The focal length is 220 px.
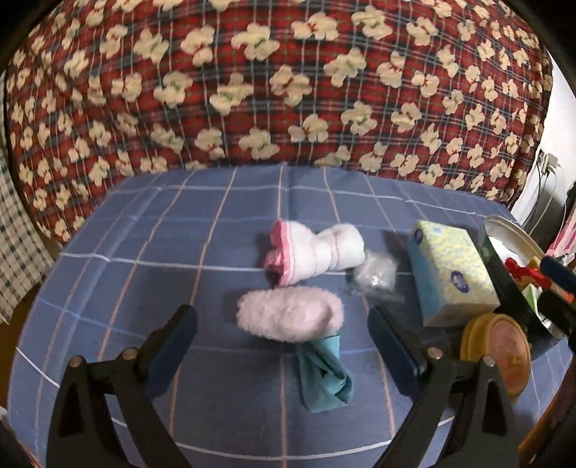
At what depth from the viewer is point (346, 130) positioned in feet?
1.219

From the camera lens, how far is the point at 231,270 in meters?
0.236

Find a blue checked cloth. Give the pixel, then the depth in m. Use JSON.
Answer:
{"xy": [144, 251], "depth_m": 0.245}

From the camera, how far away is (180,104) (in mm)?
306

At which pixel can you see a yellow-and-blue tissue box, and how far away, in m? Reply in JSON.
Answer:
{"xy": [450, 270], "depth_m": 0.177}

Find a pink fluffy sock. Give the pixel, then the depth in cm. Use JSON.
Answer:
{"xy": [288, 317], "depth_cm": 13.6}

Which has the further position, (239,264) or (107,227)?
(107,227)

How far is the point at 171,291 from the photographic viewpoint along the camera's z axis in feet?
0.686

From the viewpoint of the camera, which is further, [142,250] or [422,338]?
[142,250]

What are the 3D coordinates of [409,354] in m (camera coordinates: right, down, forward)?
(0.049, 0.042, 0.067)

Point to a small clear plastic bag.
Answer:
(376, 275)

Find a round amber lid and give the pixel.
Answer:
[499,351]

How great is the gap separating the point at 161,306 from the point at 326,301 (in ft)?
0.535

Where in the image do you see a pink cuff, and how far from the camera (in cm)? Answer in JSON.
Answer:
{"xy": [313, 253], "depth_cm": 19.6}

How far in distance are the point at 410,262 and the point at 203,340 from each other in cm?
25.9

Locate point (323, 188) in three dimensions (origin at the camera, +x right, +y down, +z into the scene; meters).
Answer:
(0.073, -0.103, 0.378)

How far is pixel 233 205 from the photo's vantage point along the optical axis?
1.073 ft

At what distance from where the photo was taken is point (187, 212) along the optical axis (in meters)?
0.310

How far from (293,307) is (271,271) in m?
0.099

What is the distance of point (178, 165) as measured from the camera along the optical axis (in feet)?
1.382

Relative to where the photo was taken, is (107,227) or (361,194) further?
(361,194)

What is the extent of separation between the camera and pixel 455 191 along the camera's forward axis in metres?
0.456

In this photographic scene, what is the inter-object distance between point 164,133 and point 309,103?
0.933ft
